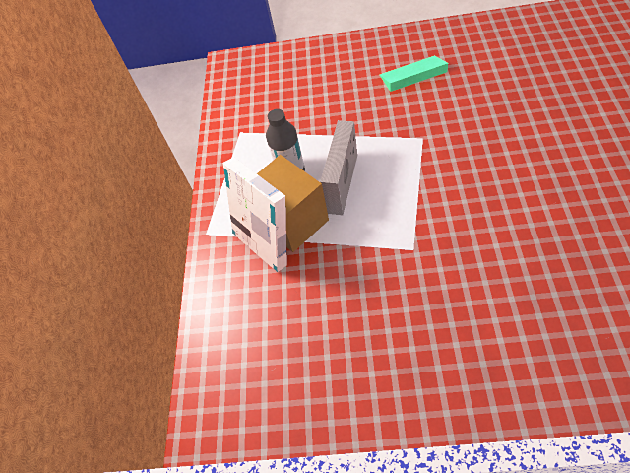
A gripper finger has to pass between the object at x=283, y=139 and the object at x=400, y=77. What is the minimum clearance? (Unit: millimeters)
256 mm.
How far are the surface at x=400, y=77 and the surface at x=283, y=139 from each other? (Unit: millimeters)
339 mm.
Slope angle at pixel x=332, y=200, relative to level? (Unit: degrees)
90 degrees.
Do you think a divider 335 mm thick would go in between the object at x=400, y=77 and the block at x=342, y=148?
No.
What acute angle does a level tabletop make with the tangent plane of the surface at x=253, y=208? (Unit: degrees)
77 degrees.
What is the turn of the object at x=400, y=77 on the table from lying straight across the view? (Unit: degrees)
19 degrees.
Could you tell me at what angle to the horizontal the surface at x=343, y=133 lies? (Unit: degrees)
0 degrees.
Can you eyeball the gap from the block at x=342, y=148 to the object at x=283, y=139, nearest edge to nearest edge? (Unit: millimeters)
64 mm.
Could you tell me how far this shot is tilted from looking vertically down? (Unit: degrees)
34 degrees.
